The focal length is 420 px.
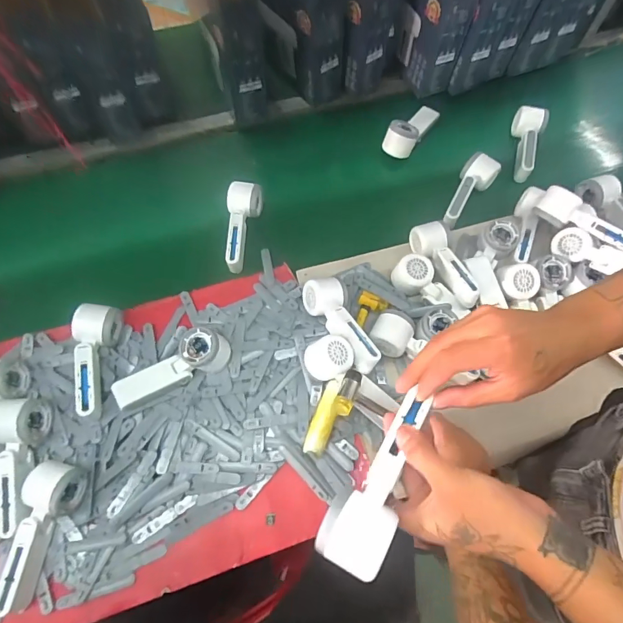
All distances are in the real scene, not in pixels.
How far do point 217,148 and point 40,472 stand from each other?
0.638 meters

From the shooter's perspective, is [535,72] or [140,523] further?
[535,72]

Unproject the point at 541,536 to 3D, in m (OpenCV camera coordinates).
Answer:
(0.168, 0.164, 0.303)

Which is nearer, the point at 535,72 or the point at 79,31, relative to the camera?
the point at 79,31

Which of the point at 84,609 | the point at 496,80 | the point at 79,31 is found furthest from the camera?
the point at 496,80

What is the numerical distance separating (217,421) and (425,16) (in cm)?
81.6

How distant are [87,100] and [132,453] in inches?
25.45

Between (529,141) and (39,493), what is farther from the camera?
(529,141)

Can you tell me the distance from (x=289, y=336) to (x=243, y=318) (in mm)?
81

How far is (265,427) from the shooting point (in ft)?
1.970

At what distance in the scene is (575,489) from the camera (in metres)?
0.512

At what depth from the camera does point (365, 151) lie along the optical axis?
2.847 ft

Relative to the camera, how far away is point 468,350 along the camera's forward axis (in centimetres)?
33.7

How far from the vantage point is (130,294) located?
0.777m

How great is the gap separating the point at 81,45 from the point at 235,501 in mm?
772

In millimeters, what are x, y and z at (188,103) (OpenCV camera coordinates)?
(-248, -422, 866)

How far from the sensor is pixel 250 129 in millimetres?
867

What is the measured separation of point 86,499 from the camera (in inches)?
21.92

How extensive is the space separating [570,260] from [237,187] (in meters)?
0.572

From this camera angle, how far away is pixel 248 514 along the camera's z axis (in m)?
0.604

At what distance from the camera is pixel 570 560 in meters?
0.293

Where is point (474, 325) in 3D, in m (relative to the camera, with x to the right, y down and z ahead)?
(0.135, 0.012, 0.348)

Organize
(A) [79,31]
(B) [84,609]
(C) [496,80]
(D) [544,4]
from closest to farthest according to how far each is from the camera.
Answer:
(B) [84,609]
(A) [79,31]
(D) [544,4]
(C) [496,80]
